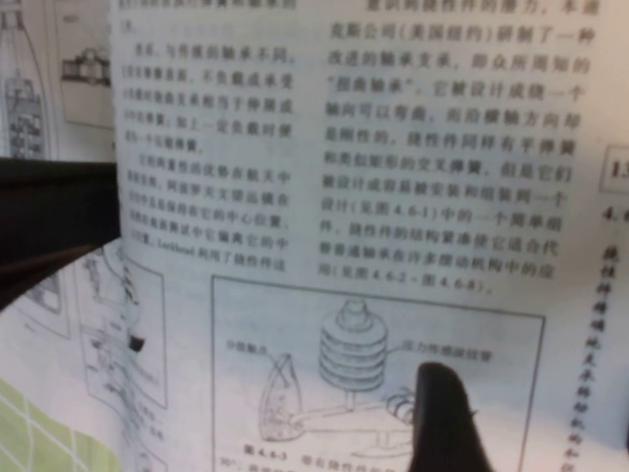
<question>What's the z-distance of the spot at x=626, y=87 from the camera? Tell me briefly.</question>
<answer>Close to 0.103 metres.</answer>
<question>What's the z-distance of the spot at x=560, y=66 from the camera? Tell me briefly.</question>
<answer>Around 0.106 metres.</answer>
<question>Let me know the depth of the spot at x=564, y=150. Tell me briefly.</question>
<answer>About 0.109 metres.</answer>
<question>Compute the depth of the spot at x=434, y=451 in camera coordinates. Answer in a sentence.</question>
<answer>I'd estimate 0.086 metres.</answer>
